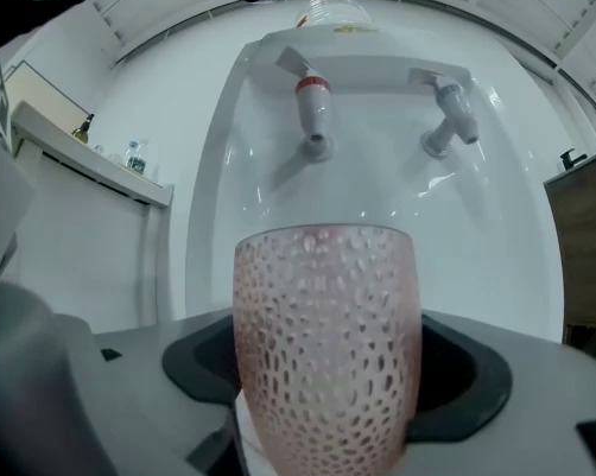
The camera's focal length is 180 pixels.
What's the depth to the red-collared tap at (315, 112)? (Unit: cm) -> Depth: 9.3 cm.
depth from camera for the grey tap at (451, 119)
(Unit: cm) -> The grey tap at (451, 119) sits about 8.2 cm away.
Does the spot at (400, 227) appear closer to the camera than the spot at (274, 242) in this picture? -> no
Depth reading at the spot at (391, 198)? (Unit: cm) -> The depth is 12.6 cm.
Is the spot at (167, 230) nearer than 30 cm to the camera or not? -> no
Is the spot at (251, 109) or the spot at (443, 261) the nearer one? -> It looks like the spot at (443, 261) is nearer.
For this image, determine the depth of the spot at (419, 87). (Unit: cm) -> Roughly 12.7 cm from the viewpoint.
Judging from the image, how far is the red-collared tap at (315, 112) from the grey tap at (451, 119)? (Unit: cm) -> Approximately 10.1 cm.
